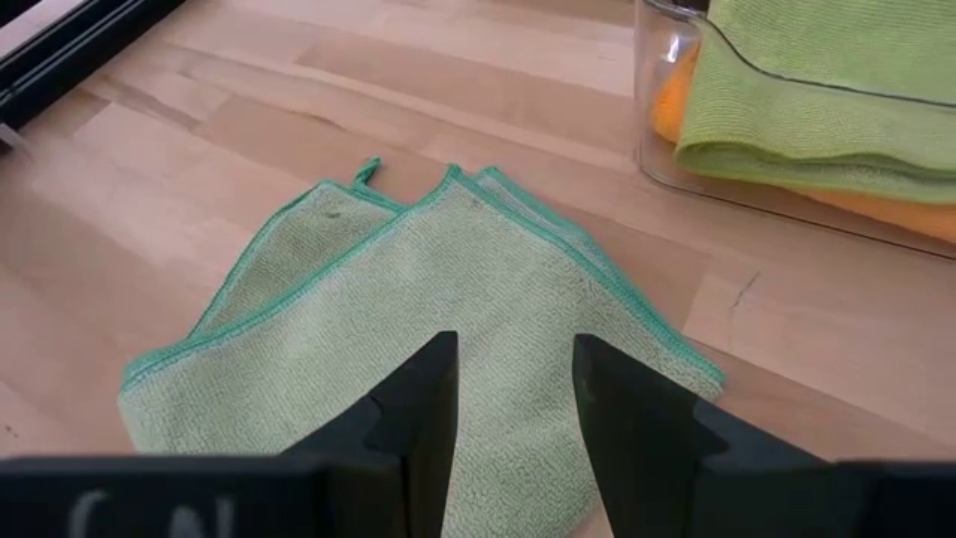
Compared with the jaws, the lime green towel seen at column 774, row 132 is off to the right.
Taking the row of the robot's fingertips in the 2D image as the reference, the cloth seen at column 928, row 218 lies above it.
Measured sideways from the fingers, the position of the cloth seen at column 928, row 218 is 192 millimetres right.
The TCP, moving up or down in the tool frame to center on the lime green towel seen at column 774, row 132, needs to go 35 millimetres up.
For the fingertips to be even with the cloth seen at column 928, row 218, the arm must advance 115 millimetres.
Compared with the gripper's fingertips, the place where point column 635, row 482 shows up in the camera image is lower.
